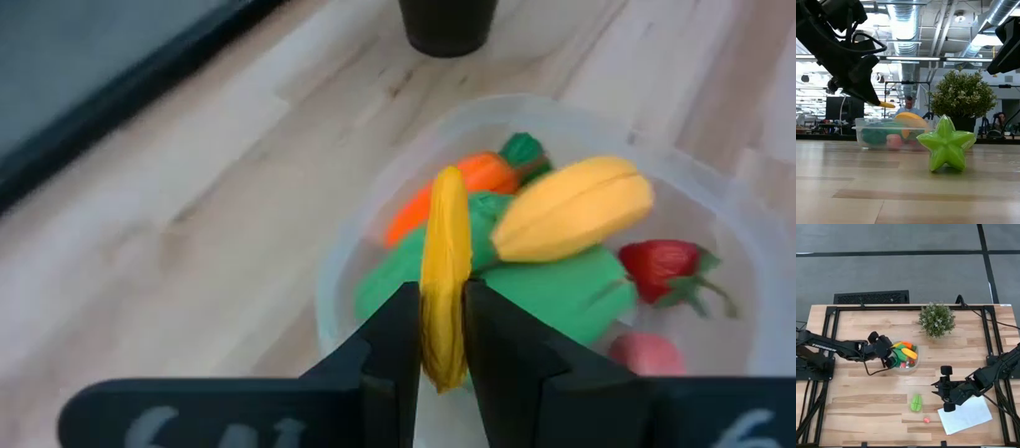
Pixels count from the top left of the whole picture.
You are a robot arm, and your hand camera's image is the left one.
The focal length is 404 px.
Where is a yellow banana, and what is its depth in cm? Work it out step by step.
Location: (575, 208)
Opposite edges: (551, 172), (586, 247)
Size in the image = sqrt((586 - 551)^2 + (247 - 172)^2) = 83 px
Real size: about 3.1 cm
Distance = focal length * real size / size in the image = 404 * 3.1 / 83 = 15.1 cm
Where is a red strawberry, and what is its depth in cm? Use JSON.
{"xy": [663, 264], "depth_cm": 17.4}
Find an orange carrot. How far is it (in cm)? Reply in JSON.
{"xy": [493, 172], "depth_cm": 19.0}
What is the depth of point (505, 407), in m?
0.073
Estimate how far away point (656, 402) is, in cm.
3.5
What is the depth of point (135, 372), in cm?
19.9
